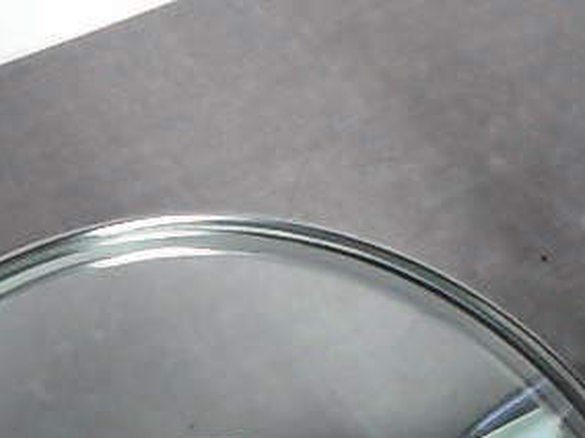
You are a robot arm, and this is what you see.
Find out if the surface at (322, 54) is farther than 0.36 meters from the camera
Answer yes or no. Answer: yes
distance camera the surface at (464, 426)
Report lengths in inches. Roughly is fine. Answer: That's 18 inches.
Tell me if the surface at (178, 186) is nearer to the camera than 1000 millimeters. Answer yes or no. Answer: yes
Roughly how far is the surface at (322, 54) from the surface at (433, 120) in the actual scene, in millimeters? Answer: Close to 88 millimeters.
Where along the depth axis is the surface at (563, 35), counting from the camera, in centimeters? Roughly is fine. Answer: Around 65 centimeters.
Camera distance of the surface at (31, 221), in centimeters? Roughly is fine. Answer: It's roughly 55 centimeters from the lens.
